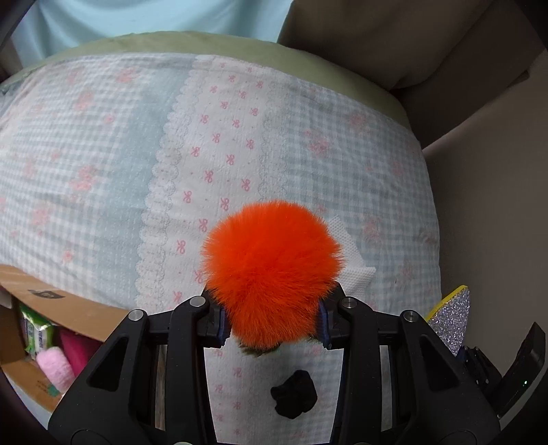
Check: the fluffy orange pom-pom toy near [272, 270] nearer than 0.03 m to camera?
no

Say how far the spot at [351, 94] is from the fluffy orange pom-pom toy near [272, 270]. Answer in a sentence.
That's roughly 0.439 m.

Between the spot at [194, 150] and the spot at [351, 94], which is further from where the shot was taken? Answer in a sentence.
The spot at [351, 94] is further.

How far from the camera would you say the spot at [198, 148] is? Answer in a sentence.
It's about 0.260 m away.

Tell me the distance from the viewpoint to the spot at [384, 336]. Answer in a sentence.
I'd say 0.061 m.

